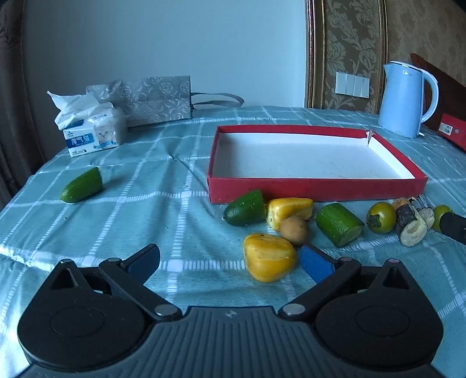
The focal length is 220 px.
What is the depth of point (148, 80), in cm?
46.7
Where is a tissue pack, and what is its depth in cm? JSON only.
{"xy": [90, 132], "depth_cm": 37.5}
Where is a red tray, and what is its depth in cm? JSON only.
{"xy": [317, 190], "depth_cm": 22.9}
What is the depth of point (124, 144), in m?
0.421
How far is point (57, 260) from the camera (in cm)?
16.4
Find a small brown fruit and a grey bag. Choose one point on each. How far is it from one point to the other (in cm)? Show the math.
Small brown fruit: at (294, 231), depth ≈ 17.9 cm
Grey bag: at (154, 100), depth ≈ 50.0 cm
Difference in the image plane ≈ 37.0 cm
Depth difference = 50.0 - 17.9 = 32.1 cm
Total distance = √(difference in the image plane² + depth difference²) = √(37.0² + 32.1²) = 49.0 cm
